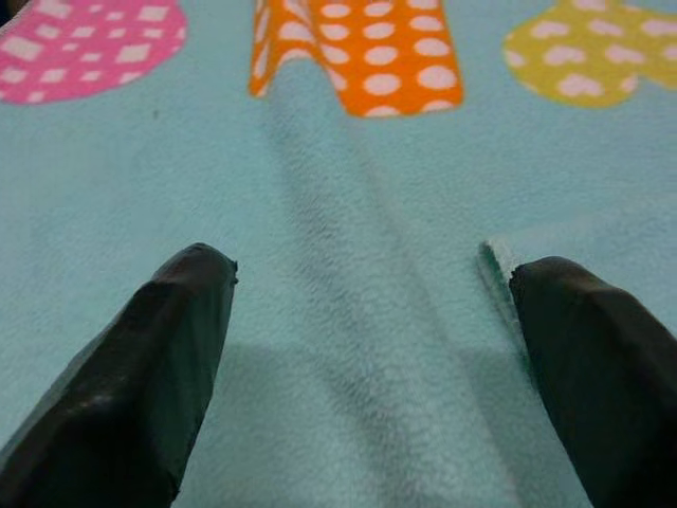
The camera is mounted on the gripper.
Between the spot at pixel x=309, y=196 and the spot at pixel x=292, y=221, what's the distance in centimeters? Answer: 1.2 cm
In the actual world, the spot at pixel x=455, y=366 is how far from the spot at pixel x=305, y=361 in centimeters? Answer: 4.1 cm
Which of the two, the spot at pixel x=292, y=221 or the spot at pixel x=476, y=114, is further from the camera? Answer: The spot at pixel x=476, y=114
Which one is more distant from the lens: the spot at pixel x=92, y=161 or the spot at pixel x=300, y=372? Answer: The spot at pixel x=92, y=161
